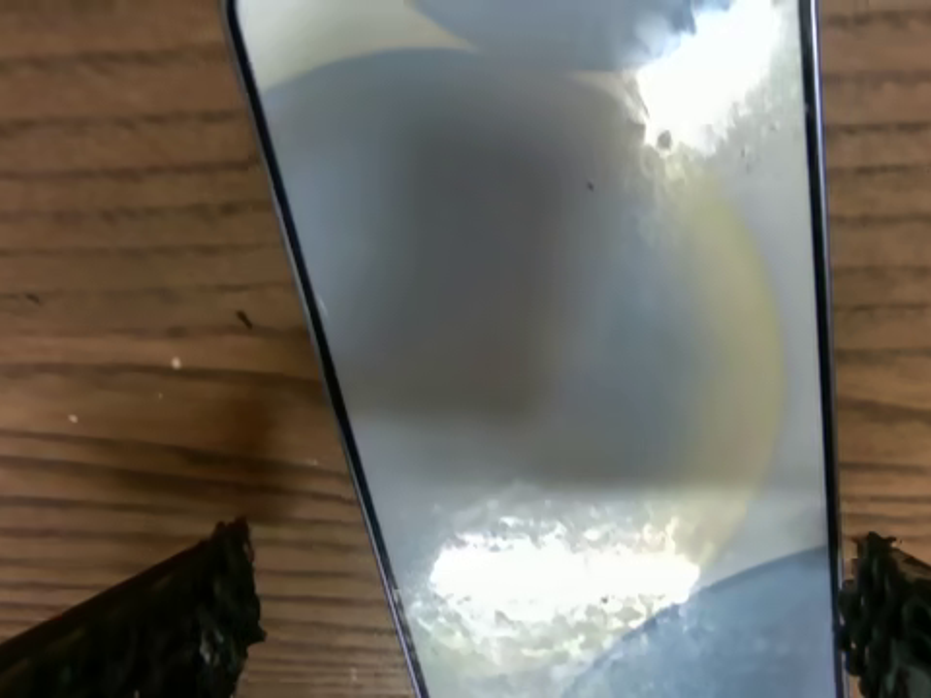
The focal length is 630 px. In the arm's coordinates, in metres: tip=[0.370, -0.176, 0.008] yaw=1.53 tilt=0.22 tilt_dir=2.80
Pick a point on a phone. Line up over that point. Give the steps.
Phone: at (544, 156)
Going straight down, the gripper lands at: (549, 532)
Error right in the picture ~ 0.000 m
Error up in the picture ~ 0.061 m
Picture right, in the arm's axes = (cos(yaw), sin(yaw)) = (cos(1.53), sin(1.53)) = (0.041, 0.999)
Picture up, in the arm's axes = (-sin(yaw), cos(yaw)) = (-0.999, 0.041)
Move = error right * picture right + error up * picture up = 0.000 * (0.041, 0.999) + 0.061 * (-0.999, 0.041) = (-0.061, 0.003) m
Target = tip + move = (0.370, -0.176) + (-0.061, 0.003) = (0.309, -0.173) m
Length of the move = sqrt((-0.061)**2 + 0.003**2) = 0.061 m
Lined up to begin with (within 0.02 m)? 0.061 >= 0.02, so no
